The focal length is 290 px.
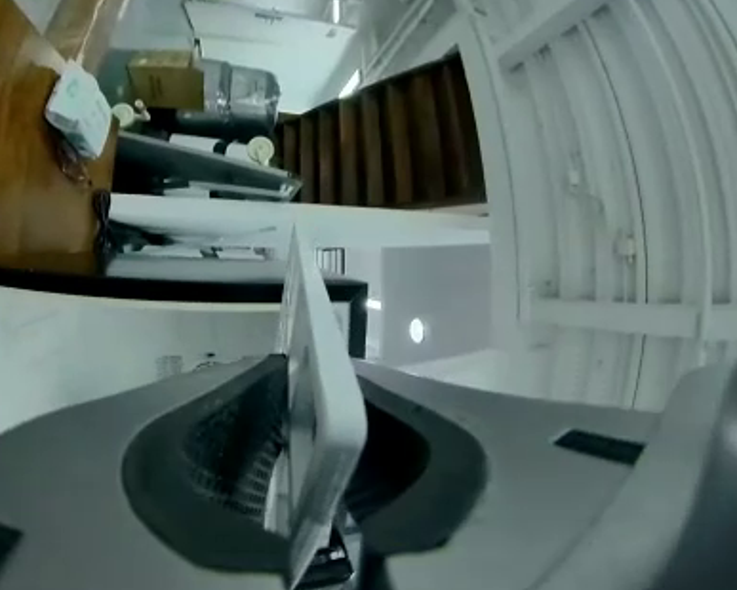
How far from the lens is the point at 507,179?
5.723ft

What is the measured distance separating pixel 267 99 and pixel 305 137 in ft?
3.206

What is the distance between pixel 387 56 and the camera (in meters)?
2.605

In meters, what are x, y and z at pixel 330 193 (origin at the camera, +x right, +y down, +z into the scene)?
(-0.364, -1.034, 2.806)

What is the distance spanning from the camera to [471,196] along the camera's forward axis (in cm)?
211.1

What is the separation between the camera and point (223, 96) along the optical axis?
5.434 ft

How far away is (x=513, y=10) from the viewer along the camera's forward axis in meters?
1.477

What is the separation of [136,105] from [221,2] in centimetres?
226.5

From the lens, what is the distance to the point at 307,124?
9.158 ft

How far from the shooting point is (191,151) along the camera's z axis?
37.12 inches

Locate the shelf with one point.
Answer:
[313, 383]

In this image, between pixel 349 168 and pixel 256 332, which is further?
pixel 349 168

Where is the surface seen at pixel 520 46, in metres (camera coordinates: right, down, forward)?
(1.155, -1.540, 1.456)

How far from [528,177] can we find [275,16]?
3113 mm

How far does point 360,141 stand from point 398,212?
141.4 centimetres

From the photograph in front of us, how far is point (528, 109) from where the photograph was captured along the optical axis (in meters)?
1.707

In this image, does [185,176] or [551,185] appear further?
[551,185]
